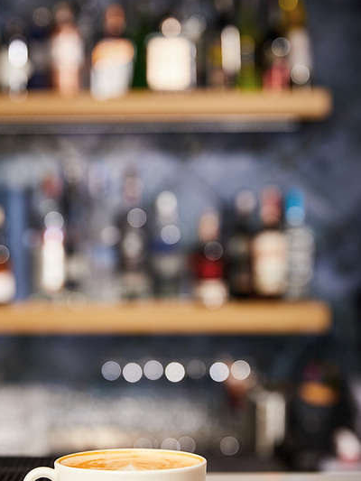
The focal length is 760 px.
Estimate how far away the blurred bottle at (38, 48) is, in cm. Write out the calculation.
Opposite edges: (40, 7), (40, 89)
True size ≈ 21.5 cm
Size in the image = 89 - 7 = 82 px
Depth = focal length · true size / size in the image = 760 · 21.5 / 82 = 199.3 cm
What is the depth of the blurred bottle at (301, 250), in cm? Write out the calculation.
Opposite edges: (297, 188), (298, 299)
True size ≈ 28.6 cm
Size in the image = √((298 - 297)² + (299 - 188)²) = 111 px
Depth = focal length · true size / size in the image = 760 · 28.6 / 111 = 195.8 cm
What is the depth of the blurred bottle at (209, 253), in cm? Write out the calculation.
Opposite edges: (203, 213), (213, 307)
True size ≈ 25.2 cm
Size in the image = √((213 - 203)² + (307 - 213)²) = 95 px
Depth = focal length · true size / size in the image = 760 · 25.2 / 95 = 201.6 cm
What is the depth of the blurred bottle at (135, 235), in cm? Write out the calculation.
Opposite edges: (127, 170), (135, 299)
True size ≈ 34.2 cm
Size in the image = √((135 - 127)² + (299 - 170)²) = 129 px
Depth = focal length · true size / size in the image = 760 · 34.2 / 129 = 201.5 cm
